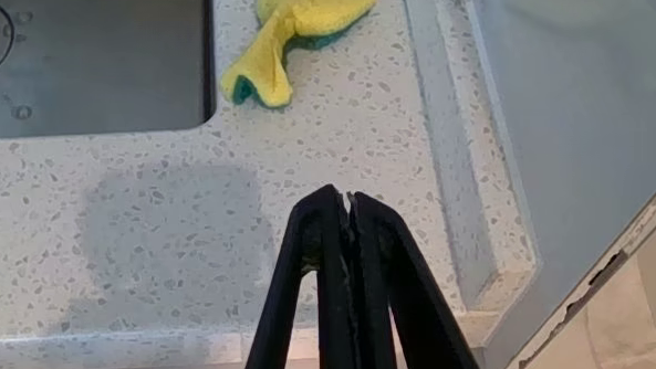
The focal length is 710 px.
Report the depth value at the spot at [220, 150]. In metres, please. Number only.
0.33
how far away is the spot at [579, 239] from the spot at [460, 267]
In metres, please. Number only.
0.07
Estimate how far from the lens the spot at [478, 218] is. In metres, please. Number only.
0.29
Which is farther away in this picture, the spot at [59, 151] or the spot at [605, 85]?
spot at [59, 151]
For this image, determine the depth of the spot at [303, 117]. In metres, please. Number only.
0.35
